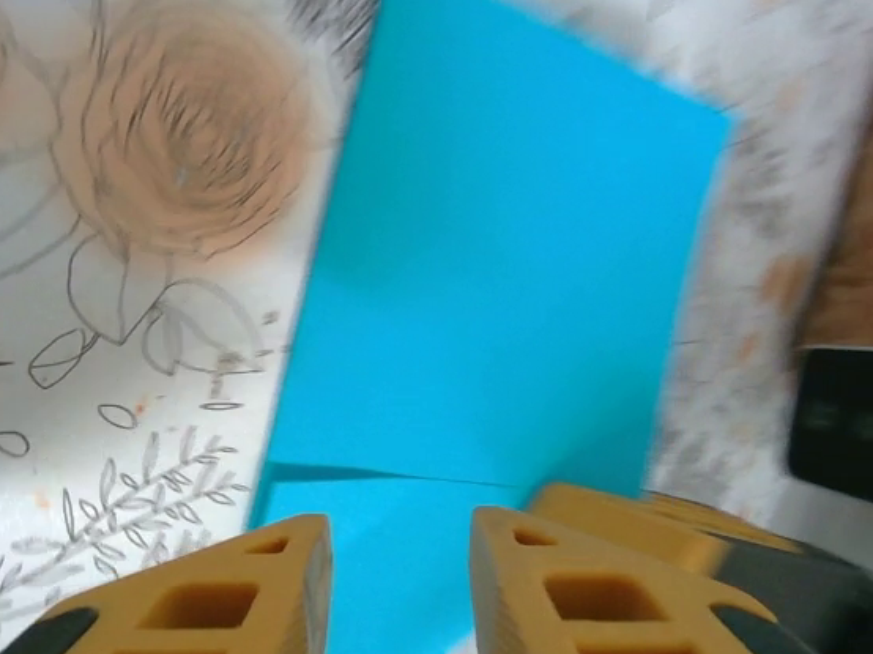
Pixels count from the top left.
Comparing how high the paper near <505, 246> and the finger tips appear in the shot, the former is higher.
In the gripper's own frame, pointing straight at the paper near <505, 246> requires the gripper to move up.
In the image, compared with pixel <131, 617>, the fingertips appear higher.
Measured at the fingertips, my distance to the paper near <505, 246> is 7.1 centimeters.
